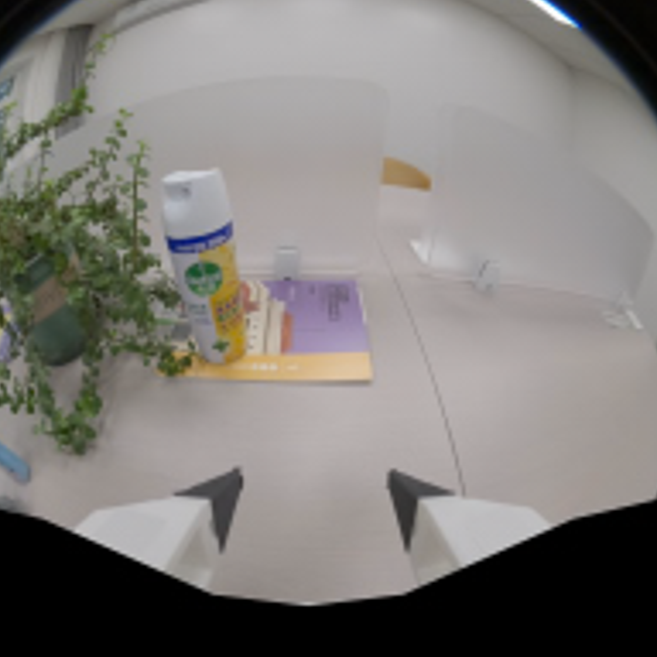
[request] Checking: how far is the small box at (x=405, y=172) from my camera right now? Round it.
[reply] ~1.27 m
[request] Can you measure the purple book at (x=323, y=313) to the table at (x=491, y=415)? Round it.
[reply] ~0.25 m
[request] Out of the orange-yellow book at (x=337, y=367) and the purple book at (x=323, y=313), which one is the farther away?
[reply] The purple book
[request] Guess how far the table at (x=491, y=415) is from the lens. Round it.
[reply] ~0.30 m
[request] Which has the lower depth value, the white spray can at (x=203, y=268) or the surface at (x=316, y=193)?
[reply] The white spray can at (x=203, y=268)
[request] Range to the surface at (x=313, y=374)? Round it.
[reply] ~0.33 m
